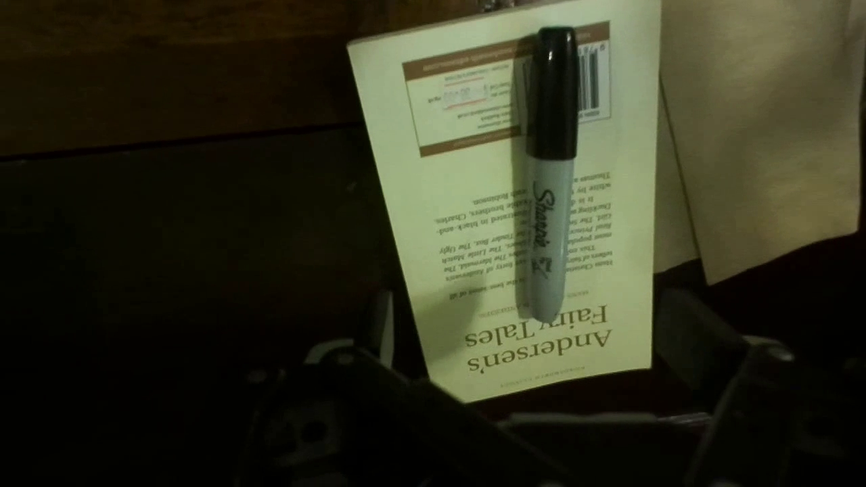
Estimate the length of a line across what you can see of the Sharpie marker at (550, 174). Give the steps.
True size: about 1.8 cm
Edge pixels: (530, 174), (573, 175)
Size in pixels = sqrt((573 - 530)^2 + (175 - 174)^2) = 43 px
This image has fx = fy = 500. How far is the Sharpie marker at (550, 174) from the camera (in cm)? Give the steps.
Depth = focal length * true size / size in pixels = 500 * 1.8 / 43 = 20.9 cm
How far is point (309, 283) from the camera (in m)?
0.261
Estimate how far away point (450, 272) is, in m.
0.245
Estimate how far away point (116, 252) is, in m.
0.239
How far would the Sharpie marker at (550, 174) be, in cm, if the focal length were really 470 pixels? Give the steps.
Depth = focal length * true size / size in pixels = 470 * 1.8 / 43 = 19.7 cm
